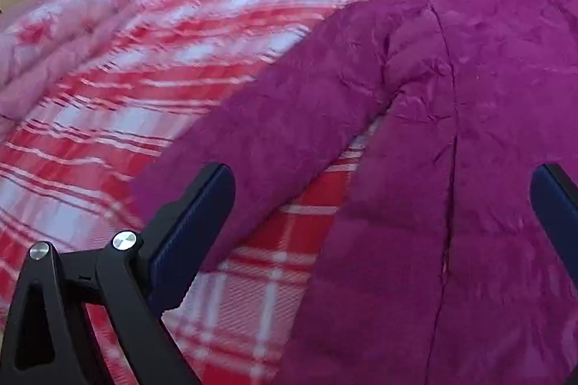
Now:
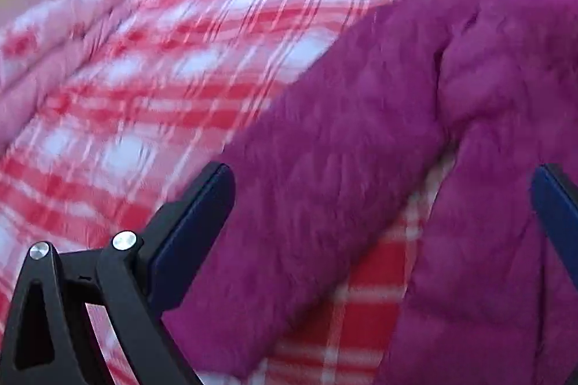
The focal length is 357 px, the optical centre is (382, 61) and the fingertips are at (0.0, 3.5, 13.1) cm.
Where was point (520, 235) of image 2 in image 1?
[435, 160]
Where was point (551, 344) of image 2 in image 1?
[456, 249]
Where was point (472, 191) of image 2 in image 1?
[402, 135]
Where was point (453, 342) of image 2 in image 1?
[376, 248]
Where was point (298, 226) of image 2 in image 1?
[264, 161]
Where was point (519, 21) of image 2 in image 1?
[457, 10]
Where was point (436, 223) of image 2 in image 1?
[371, 158]
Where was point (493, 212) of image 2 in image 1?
[416, 148]
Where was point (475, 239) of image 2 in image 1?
[401, 169]
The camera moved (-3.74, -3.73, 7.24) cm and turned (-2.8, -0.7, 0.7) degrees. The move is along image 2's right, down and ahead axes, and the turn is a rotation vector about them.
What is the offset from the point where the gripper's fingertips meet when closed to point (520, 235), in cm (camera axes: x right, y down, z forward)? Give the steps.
Same point in image 1: (435, 160)
Lens distortion: too large to triangulate
Depth by eye ≈ 17.0 cm
Right of the camera ≈ 7.7 cm
Down from the camera ≈ 9.6 cm
From the fingertips = (right, down, depth) − fingertips = (7.7, 9.6, 17.0) − (0.0, 3.5, 13.1) = (7.7, 6.1, 3.9) cm
Would the fingertips close on that exact spot? no
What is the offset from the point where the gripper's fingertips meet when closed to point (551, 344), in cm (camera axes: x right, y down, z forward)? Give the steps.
Same point in image 1: (456, 249)
Lens distortion: too large to triangulate
Depth by eye ≈ 12.0 cm
Right of the camera ≈ 8.4 cm
Down from the camera ≈ 14.1 cm
From the fingertips = (right, down, depth) − fingertips = (8.4, 14.1, 12.0) − (0.0, 3.5, 13.1) = (8.4, 10.6, -1.1) cm
Would the fingertips close on that exact spot? no
